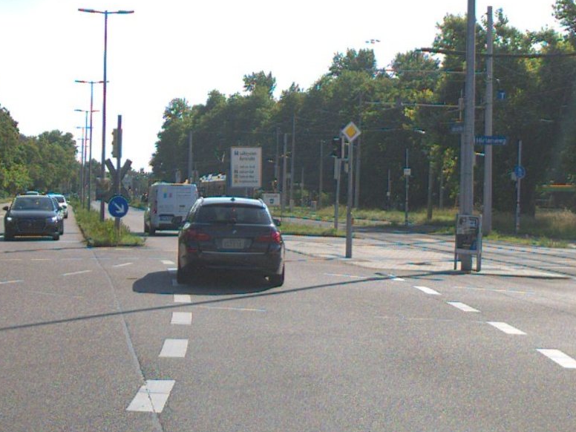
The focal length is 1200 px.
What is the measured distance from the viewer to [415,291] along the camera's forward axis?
69.4 ft

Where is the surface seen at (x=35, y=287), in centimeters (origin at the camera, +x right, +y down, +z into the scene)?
(-424, 114, 1995)

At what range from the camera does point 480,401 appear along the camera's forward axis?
9.61 m

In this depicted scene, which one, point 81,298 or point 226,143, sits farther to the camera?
point 226,143

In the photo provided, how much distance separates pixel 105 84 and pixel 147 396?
41.0 m

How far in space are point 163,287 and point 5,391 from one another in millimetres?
11049

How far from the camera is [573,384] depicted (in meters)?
10.6

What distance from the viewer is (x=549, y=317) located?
17.3 meters

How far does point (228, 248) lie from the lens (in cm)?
1958

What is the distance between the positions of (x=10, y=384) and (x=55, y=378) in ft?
1.62

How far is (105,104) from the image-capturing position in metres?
49.3

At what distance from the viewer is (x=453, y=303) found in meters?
19.0

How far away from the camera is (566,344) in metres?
13.8

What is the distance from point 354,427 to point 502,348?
16.9ft

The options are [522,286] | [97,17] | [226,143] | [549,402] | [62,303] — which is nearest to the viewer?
[549,402]

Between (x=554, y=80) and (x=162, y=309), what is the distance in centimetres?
6182

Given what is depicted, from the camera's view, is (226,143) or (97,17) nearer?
(97,17)

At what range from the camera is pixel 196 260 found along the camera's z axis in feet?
64.1

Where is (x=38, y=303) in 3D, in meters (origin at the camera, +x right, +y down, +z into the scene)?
(-3.59, 1.20, 17.11)

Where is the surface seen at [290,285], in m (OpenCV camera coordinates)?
(0.05, 1.19, 21.74)

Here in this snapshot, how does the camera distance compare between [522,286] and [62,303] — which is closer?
[62,303]

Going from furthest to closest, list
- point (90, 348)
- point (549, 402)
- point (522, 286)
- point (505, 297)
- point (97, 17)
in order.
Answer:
point (97, 17)
point (522, 286)
point (505, 297)
point (90, 348)
point (549, 402)

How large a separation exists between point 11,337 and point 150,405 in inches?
182
